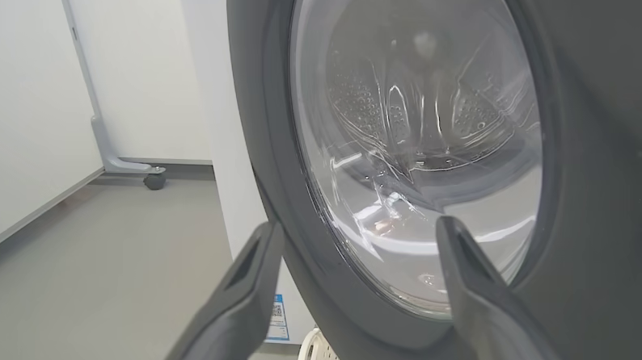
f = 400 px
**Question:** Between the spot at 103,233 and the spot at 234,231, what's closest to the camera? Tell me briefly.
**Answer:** The spot at 234,231, I think.

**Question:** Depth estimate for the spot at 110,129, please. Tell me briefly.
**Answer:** It's roughly 4.2 feet from the lens.

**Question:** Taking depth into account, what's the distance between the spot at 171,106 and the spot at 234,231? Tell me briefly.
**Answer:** ~2.6 feet

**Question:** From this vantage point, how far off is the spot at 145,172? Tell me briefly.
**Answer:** About 4.2 feet from the camera.

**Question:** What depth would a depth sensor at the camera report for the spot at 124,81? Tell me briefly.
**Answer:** Roughly 3.9 feet from the viewpoint.

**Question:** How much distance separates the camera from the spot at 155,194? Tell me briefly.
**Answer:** Somewhere near 4.0 feet.

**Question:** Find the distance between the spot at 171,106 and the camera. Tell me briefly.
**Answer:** About 4.0 feet.

